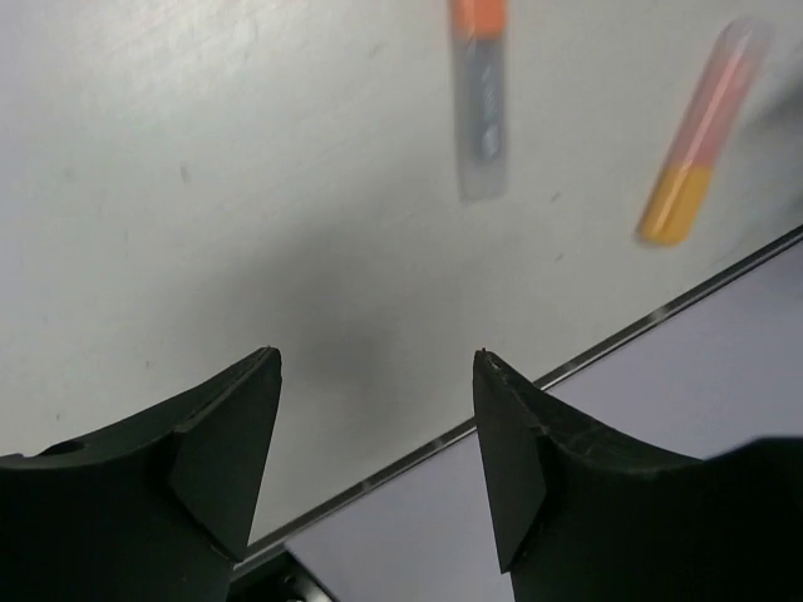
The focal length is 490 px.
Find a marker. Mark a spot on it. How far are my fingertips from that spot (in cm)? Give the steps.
Where the fingertips would meet: at (374, 361), depth ≈ 14.9 cm
Marker: at (740, 50), depth ≈ 24.9 cm
Forward = object depth − fingertip depth = 24.9 − 14.9 = 10.0 cm
Right of the fingertips ≈ 18.3 cm
Down from the fingertips ≈ -14.7 cm
Total distance = √(forward² + right² + down²) = √(10.0² + 18.3² + (-14.7)²) = 25.5 cm
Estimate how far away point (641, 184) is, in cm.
27.4
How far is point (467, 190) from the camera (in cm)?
25.2
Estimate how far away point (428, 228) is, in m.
0.26
